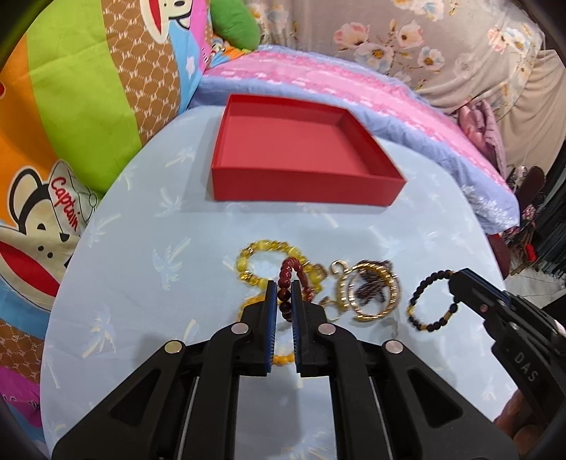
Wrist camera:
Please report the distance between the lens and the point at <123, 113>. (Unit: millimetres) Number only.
219
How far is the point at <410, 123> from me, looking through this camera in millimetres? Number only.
500
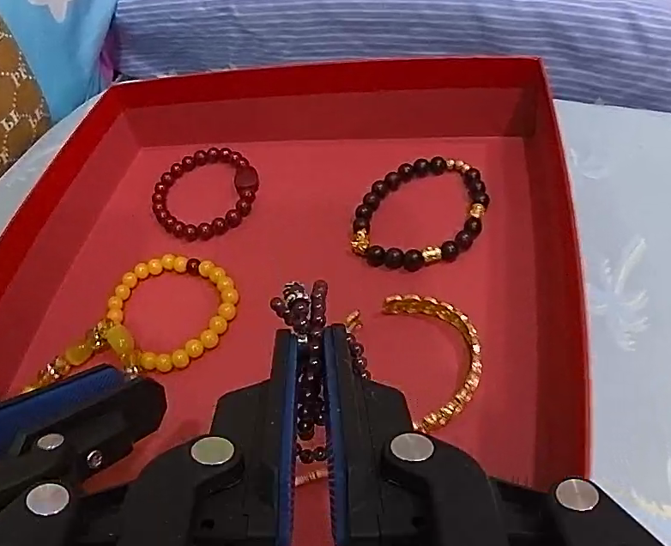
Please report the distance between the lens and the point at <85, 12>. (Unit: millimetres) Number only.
376
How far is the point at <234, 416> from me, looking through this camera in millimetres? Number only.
93
